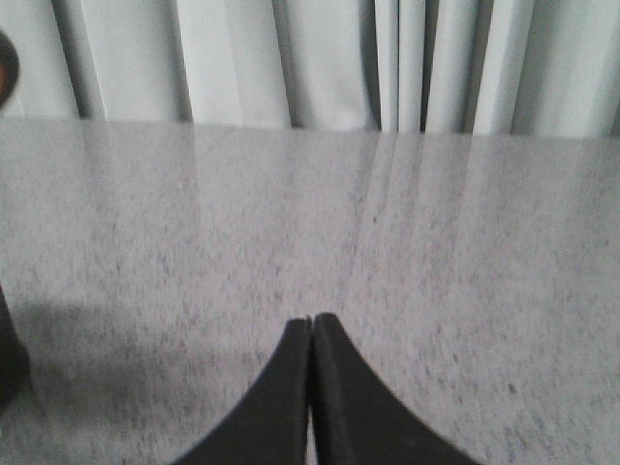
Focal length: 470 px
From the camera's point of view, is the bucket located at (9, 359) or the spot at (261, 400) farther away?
It's the bucket located at (9, 359).
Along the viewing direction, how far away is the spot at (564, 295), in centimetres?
About 27.9 centimetres from the camera.
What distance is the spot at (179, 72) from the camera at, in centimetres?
It's about 63.3 centimetres away.
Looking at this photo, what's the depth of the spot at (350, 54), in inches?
Approximately 24.1 inches.
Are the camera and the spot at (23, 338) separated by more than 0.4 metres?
No.
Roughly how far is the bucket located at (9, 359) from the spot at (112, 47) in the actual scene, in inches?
Best guess: 19.6 inches.
